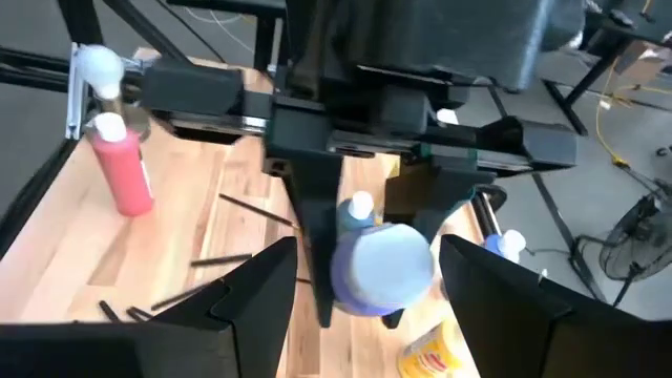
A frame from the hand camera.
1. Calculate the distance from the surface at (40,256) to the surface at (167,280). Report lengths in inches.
About 6.3 in
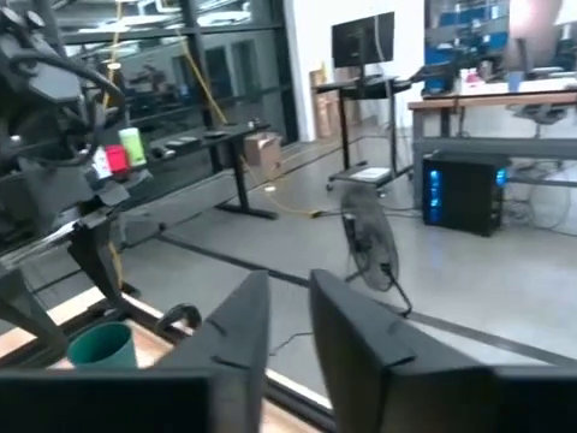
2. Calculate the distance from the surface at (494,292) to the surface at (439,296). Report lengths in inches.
About 10.6 in
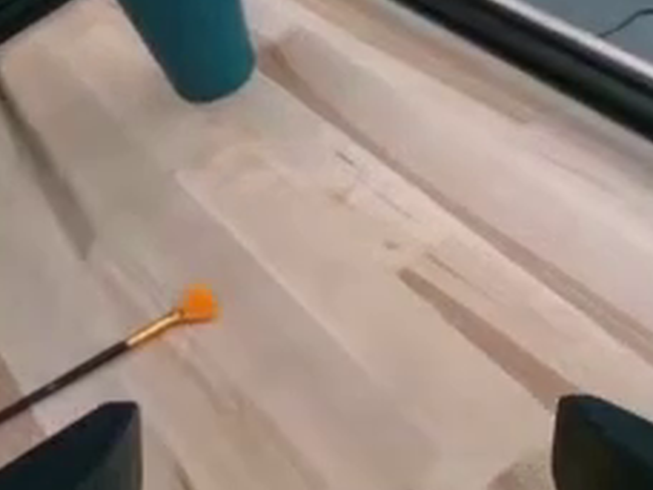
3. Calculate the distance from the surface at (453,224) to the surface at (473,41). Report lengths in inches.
About 5.5 in
